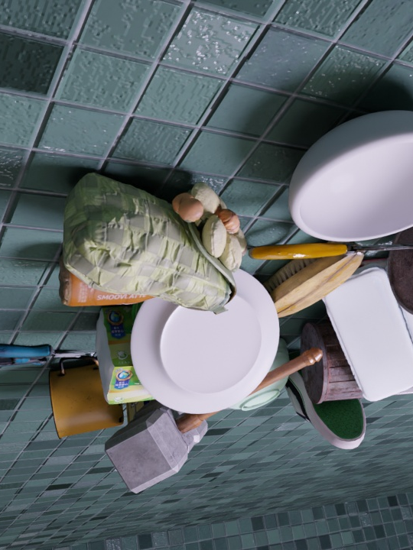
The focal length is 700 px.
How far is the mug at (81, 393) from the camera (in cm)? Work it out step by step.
Opposite edges: (76, 359), (92, 431)
True size ≈ 10.8 cm
Apparent size = √((92 − 76)² + (431 − 359)²) = 74 px
Depth = focal length × true size ÷ apparent size = 700 × 10.8 ÷ 74 = 102.2 cm
